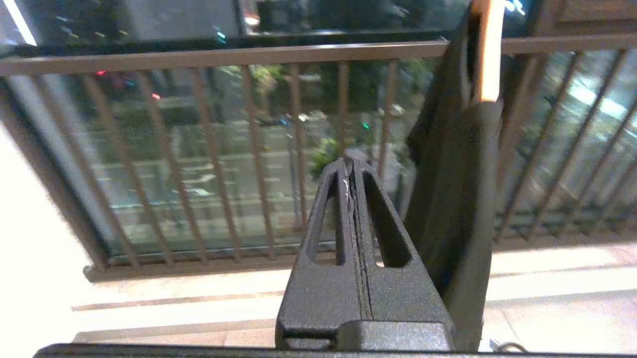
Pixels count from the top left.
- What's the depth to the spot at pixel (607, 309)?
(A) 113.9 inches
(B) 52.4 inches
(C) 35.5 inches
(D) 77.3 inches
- B
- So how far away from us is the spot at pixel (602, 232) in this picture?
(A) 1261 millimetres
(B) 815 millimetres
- A
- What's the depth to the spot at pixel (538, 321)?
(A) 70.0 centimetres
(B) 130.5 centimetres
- B
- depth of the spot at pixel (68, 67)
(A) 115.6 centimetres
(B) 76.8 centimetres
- B
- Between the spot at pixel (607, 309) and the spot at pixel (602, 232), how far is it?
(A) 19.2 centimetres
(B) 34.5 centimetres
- B
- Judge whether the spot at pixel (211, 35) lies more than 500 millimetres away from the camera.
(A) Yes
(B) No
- A
